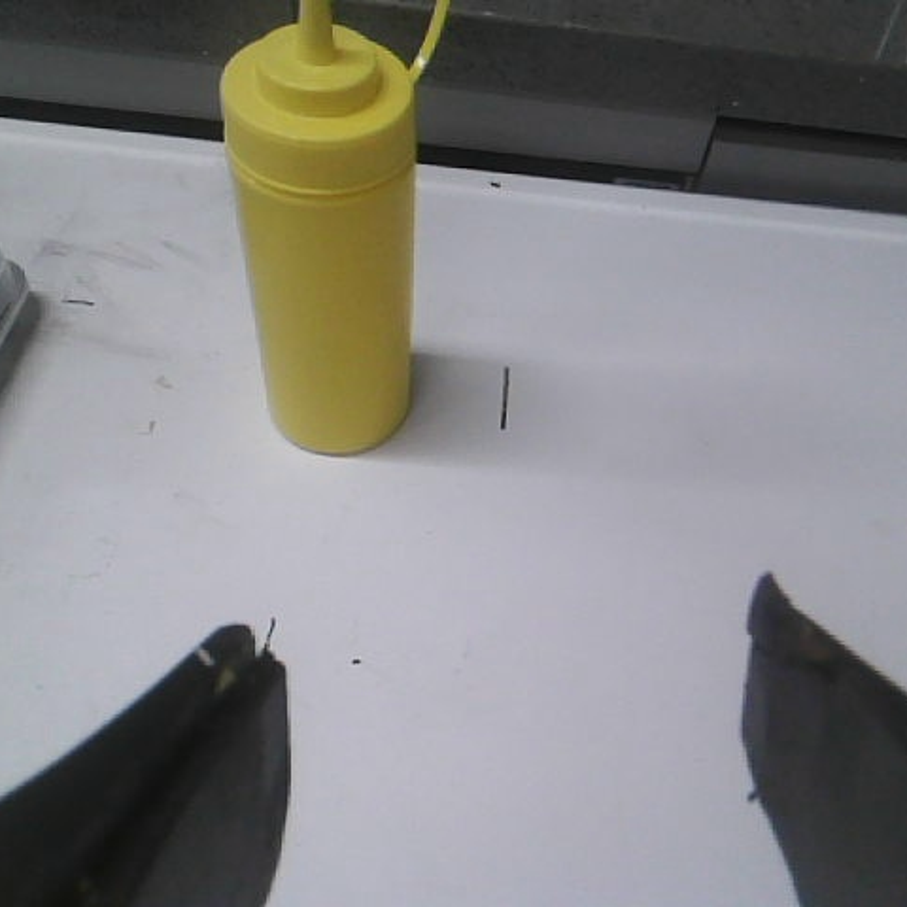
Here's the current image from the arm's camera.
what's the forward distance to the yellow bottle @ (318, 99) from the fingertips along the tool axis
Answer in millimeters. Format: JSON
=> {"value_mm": 197}
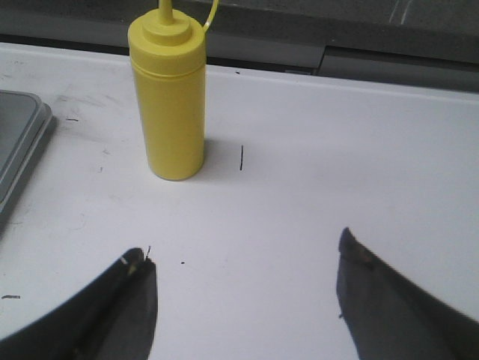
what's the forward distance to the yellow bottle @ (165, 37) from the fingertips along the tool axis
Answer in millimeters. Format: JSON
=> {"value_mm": 194}
